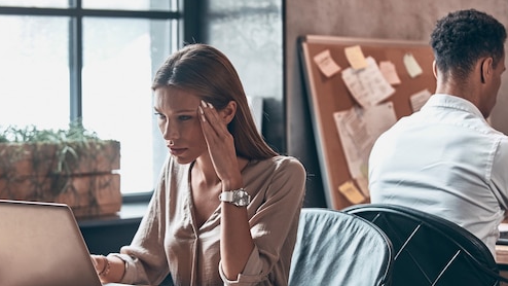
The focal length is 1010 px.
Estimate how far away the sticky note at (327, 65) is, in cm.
428.5
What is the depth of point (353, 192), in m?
4.316
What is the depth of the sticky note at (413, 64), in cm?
459.8
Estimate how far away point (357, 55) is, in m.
4.398
